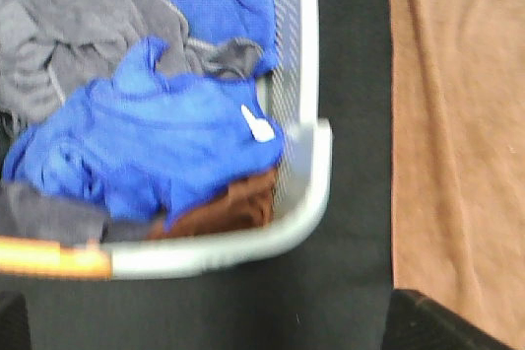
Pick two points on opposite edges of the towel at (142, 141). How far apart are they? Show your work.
Physical size ≈ 18.5 cm
Edges: (52, 195), (246, 80)
Size in pixels = √((246 − 52)² + (195 − 80)²) = 226 px
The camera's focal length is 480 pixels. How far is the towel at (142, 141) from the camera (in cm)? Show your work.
Depth = focal length × physical size / size in pixels = 480 × 18.5 / 226 = 39.3 cm
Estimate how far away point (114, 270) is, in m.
0.249
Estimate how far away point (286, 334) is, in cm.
43.8
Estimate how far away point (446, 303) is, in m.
0.446
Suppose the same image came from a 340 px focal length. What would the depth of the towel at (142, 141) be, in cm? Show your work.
Depth = focal length × physical size / size in pixels = 340 × 18.5 / 226 = 27.8 cm
